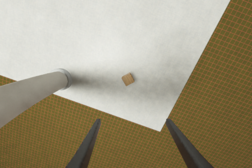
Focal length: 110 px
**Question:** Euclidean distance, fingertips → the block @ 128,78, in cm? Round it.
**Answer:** 25 cm, roughly.

